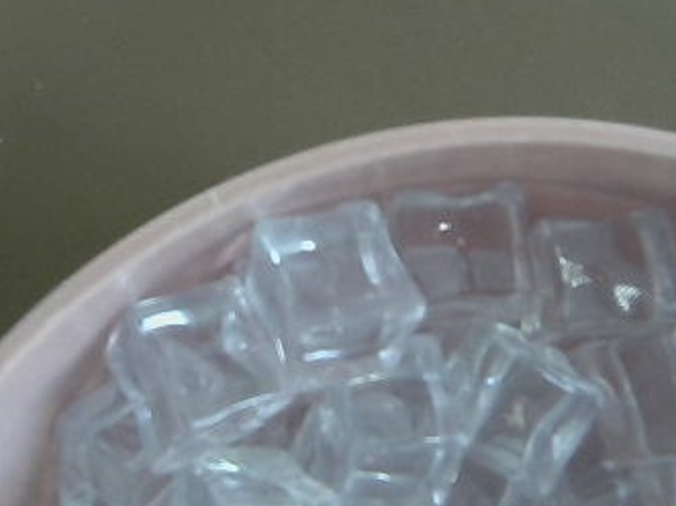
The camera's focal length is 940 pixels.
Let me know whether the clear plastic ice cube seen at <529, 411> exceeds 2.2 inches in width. no
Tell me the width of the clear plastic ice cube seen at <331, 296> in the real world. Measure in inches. 1.1
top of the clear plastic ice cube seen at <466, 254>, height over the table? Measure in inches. 2.7
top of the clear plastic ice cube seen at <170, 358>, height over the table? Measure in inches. 2.8
